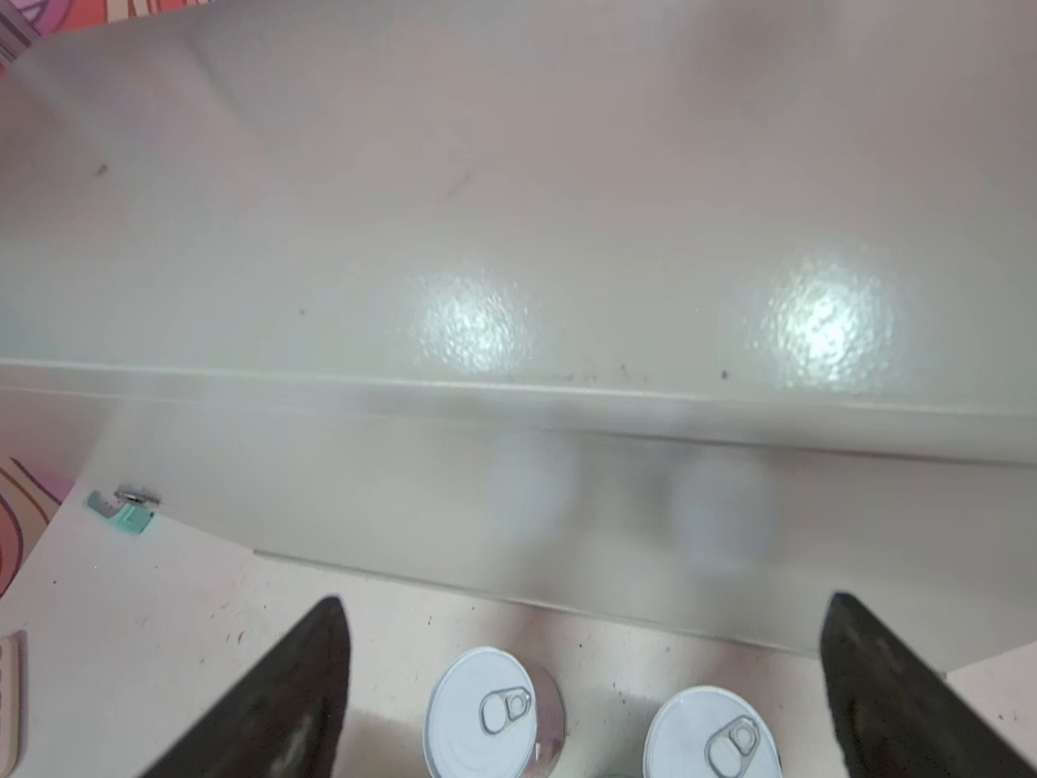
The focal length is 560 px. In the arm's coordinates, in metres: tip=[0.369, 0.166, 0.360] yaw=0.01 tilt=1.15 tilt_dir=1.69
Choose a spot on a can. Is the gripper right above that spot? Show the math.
Can: at (711, 761)
Spot straight below the gripper: (700, 731)
Error right in the picture ≈ 0.004 m
Error up in the picture ≈ -0.013 m
Picture right, in the arm's axes = (cos(yaw), sin(yaw)) = (cos(0.01), sin(0.01)) = (1.000, 0.010)
Picture up, in the arm's axes = (-sin(yaw), cos(yaw)) = (-0.010, 1.000)
Move = error right * picture right + error up * picture up = 0.004 * (1.000, 0.010) + (-0.013) * (-0.010, 1.000) = (0.004, -0.013) m
Target = tip + move = (0.369, 0.166) + (0.004, -0.013) = (0.373, 0.153) m
Length of the move = sqrt(0.004^2 + (-0.013)^2) = 0.014 m
Lined up (within 0.02 m)? 0.014 < 0.02, so yes
